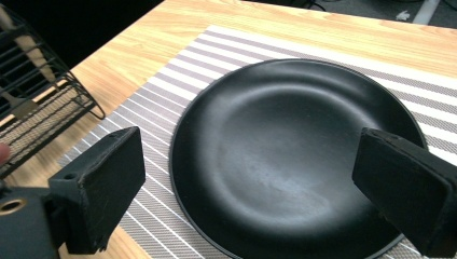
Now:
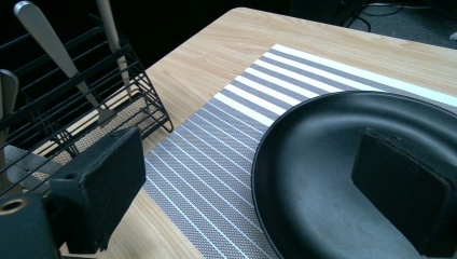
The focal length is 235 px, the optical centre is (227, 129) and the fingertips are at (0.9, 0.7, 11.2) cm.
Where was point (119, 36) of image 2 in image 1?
[12, 15]
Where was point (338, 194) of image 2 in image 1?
[255, 158]
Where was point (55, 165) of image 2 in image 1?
out of view
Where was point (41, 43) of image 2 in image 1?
out of view
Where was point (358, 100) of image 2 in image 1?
[277, 69]
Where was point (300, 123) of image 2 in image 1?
[222, 95]
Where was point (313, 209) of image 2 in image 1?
[230, 175]
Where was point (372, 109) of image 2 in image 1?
[290, 76]
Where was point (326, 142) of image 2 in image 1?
[247, 111]
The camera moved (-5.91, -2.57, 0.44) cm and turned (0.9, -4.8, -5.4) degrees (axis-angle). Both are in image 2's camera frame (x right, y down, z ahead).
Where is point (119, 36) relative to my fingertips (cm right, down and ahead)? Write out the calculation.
Same point in image 1: (12, 15)
Lens distortion: small
With the camera's turn undone = (12, 15) rotated by (-0.9, 4.8, 5.4) degrees = (57, 10)
Shift in x = 57 - 119 = -62 px
Pixels from centre = 57 - 227 = -170 px
Depth = (focal length * move right - pixels from centre * move ahead) / shift = (235 * (-5.91) - (-170) * 0.44) / (-62) = (-1388.85 - (-74.8)) / (-62) = -1314.05 / (-62) = 21.2 cm
Right of the camera ≈ -10.0 cm
Down from the camera ≈ -8.5 cm
From the fingertips = (right, down, depth) - fingertips = (-10.0, -8.5, 21.2) - (0.9, 0.7, 11.2) = (-10.9, -9.2, 10.0) cm
Between the fingers? no
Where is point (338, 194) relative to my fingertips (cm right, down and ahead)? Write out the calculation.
Same point in image 1: (255, 158)
Lens distortion: small
With the camera's turn undone = (255, 158) rotated by (-0.9, 4.8, 5.4) degrees = (272, 166)
Shift in x = 272 - 338 = -66 px
Pixels from centre = 272 - 227 = 45 px
Depth = (focal length * move right - pixels from centre * move ahead) / shift = (235 * (-5.91) - 45 * 0.44) / (-66) = (-1388.85 - 19.8) / (-66) = -1408.65 / (-66) = 21.3 cm
Right of the camera = (x - centre x) * depth / focal length = (338 - 227) * 21.3 / 235 = 10.1 cm
Down from the camera = (y - centre y) * depth / focal length = (194 - 129) * 21.3 / 235 = 5.9 cm
From the fingertips = (right, down, depth) - fingertips = (10.1, 5.9, 21.3) - (0.9, 0.7, 11.2) = (9.2, 5.2, 10.1) cm
Between the fingers? no
